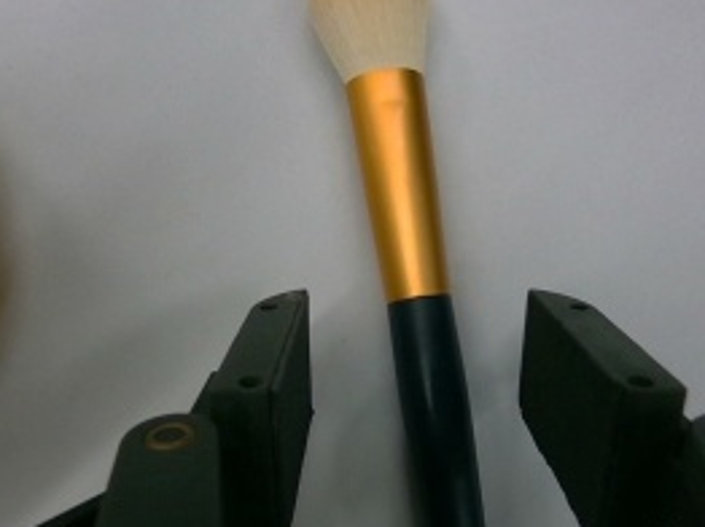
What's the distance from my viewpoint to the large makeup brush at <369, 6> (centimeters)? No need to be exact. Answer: 11
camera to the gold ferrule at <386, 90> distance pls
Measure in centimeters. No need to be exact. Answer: 11
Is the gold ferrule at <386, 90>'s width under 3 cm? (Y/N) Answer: Y
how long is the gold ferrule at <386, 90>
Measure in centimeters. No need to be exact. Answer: 4
